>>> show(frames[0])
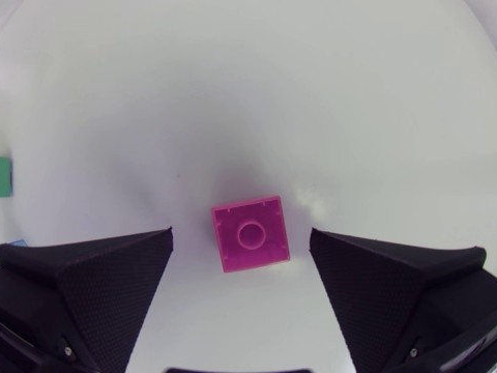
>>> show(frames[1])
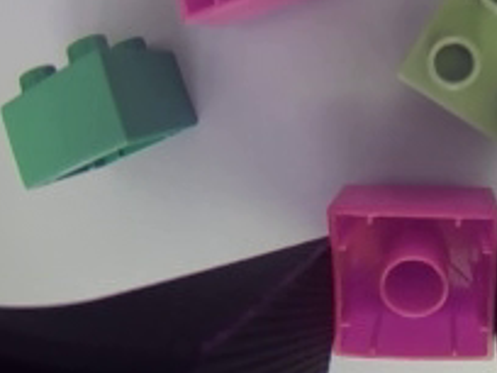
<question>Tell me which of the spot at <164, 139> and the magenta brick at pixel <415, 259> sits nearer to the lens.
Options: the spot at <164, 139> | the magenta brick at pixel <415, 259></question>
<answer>the magenta brick at pixel <415, 259></answer>
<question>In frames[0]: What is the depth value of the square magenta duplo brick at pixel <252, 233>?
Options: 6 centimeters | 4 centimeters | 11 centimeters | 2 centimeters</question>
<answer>11 centimeters</answer>
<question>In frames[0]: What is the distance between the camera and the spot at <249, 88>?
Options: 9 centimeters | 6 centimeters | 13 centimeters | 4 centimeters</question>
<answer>13 centimeters</answer>
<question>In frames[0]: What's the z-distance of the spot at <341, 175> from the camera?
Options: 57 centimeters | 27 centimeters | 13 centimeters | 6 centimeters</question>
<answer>13 centimeters</answer>
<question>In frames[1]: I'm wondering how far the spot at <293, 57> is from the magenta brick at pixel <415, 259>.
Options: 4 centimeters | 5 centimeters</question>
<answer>5 centimeters</answer>
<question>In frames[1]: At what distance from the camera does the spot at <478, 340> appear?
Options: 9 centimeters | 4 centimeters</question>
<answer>9 centimeters</answer>
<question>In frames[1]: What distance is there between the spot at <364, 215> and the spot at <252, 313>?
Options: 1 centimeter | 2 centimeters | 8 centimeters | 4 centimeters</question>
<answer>4 centimeters</answer>
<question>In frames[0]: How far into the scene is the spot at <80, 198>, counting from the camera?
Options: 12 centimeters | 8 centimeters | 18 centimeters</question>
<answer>12 centimeters</answer>
